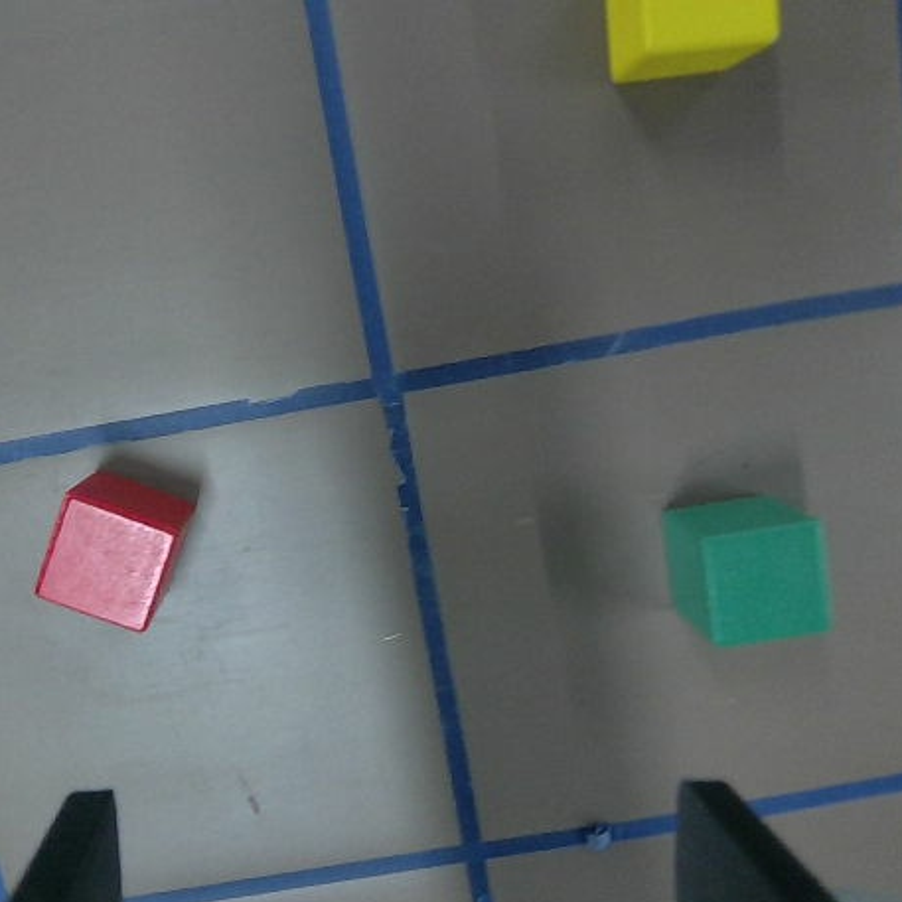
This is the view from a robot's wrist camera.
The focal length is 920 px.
Operator: I need to point straight at the red block at pixel <119, 527>. How much left/right, how much up/down?
Robot: Pointing the fingers straight at the red block at pixel <119, 527> calls for a shift of 96 mm left and 12 mm up.
Operator: In end-effector terms, how much left/right and up/down until the tool tip points at the yellow cube?
Robot: To center the yellow cube on the tool axis, the gripper moves 112 mm right and 199 mm up.
Operator: What is the separation between the fingertips and the green block at pixel <751, 581>?
Robot: The Euclidean distance from the gripper fingertips to the green block at pixel <751, 581> is 270 mm.
Operator: Teleop check — nudging the hand 80 mm forward, would it still be short of the yellow cube?
Robot: Yes
Operator: How far off is the red block at pixel <119, 527> from whoever took this picture?
Robot: The picture puts the red block at pixel <119, 527> at a depth of 376 mm.
